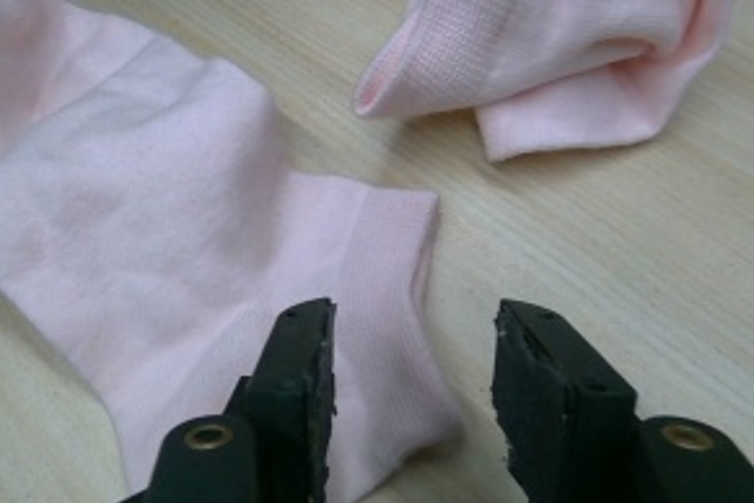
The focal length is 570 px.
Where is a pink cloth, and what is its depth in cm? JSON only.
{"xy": [571, 71], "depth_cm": 13.8}
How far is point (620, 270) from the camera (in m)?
0.13
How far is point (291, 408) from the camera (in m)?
0.07
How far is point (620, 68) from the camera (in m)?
0.14
